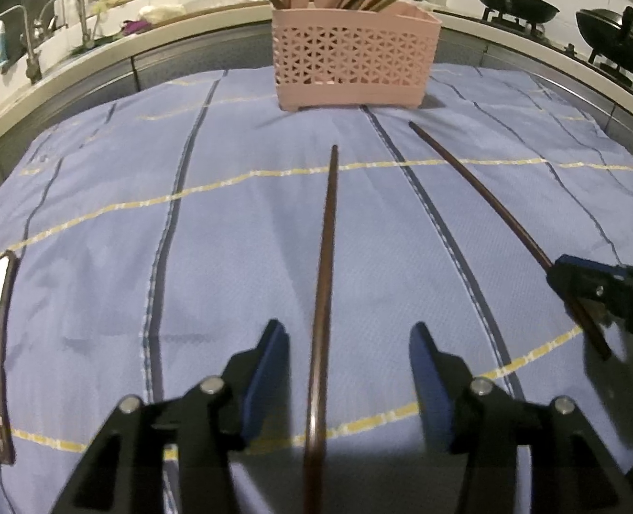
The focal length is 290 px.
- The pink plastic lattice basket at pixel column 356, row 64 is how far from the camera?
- 23.4 centimetres
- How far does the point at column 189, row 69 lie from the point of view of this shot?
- 51.8 centimetres
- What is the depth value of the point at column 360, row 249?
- 15.5 centimetres
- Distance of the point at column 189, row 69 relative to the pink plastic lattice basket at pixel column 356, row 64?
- 49.4 centimetres
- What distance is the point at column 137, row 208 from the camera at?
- 17.4 centimetres
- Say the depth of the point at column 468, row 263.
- 15.1 centimetres
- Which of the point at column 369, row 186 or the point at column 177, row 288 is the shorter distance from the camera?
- the point at column 177, row 288
